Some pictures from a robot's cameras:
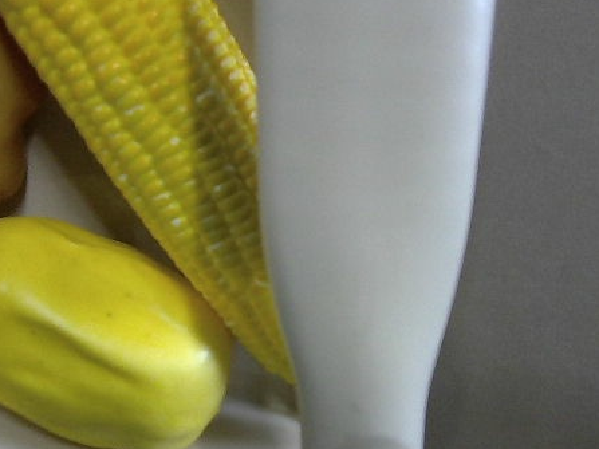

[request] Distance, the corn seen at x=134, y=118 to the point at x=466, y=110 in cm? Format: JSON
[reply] {"value_cm": 9}
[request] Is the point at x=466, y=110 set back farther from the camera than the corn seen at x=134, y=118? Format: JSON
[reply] {"value": false}
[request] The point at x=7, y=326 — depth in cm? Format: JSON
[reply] {"value_cm": 16}
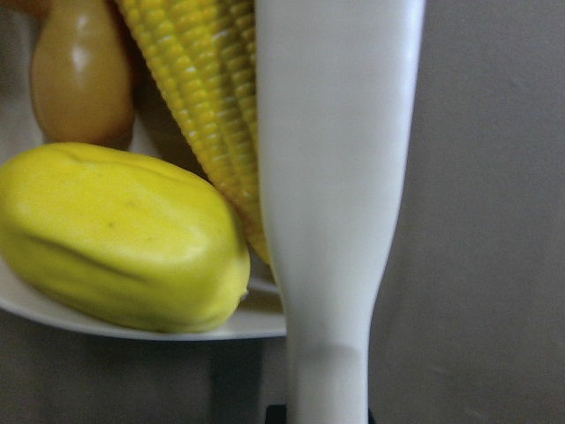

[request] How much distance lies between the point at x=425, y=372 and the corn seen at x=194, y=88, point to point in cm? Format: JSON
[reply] {"value_cm": 18}
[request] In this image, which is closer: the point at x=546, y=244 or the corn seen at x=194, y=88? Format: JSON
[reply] {"value": "corn seen at x=194, y=88"}
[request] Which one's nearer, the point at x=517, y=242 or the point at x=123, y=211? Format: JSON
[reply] {"value": "point at x=123, y=211"}
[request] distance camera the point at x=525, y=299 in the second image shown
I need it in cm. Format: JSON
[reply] {"value_cm": 20}
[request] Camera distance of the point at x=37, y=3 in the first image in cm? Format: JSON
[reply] {"value_cm": 15}
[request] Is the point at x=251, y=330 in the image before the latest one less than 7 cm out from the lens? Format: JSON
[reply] {"value": false}
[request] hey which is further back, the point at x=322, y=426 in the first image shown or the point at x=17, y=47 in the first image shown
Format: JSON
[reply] {"value": "point at x=17, y=47 in the first image shown"}
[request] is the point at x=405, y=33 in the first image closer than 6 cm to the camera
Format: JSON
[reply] {"value": false}
